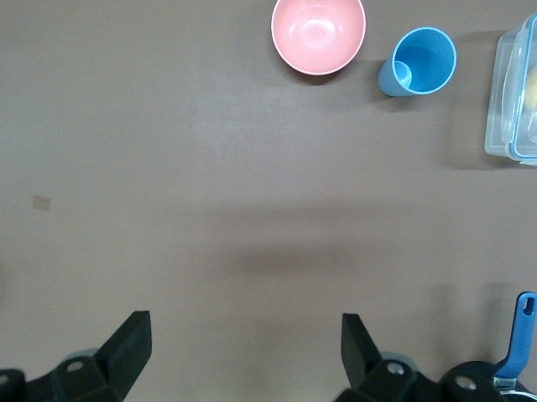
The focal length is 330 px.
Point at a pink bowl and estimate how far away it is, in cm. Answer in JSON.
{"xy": [319, 33], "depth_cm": 49.8}
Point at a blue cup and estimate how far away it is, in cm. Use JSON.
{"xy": [419, 63], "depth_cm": 48.3}
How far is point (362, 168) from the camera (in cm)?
54.4
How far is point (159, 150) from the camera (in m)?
0.54
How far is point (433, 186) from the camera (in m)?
0.55
